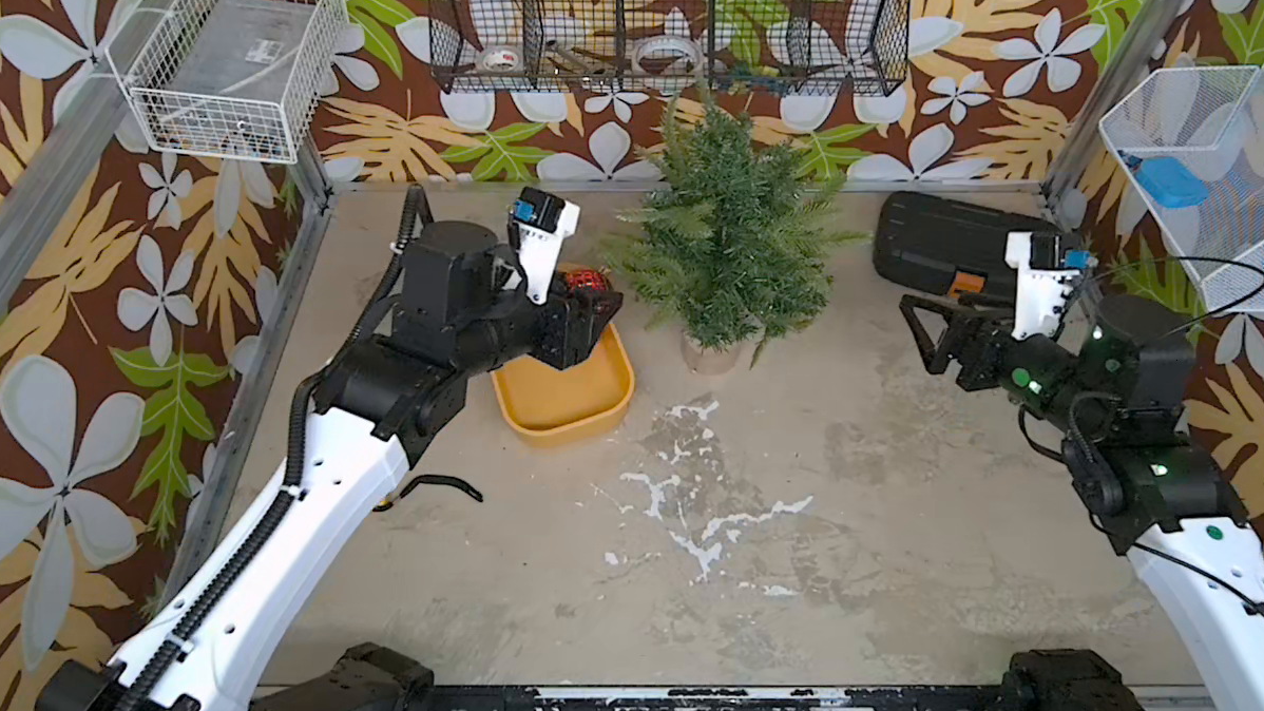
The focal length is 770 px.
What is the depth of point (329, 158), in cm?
123.1
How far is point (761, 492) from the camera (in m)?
0.92
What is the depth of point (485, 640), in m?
0.82
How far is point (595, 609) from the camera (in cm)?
83.7
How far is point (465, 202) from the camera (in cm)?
123.5
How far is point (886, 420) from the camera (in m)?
0.98
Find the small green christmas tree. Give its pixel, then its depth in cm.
(717, 199), 78.0 cm
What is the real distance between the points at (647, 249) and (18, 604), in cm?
64.7
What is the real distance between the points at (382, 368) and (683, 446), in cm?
50.4
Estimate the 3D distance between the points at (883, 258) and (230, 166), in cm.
89.0
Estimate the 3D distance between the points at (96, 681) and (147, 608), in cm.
56.7
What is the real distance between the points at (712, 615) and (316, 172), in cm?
88.4
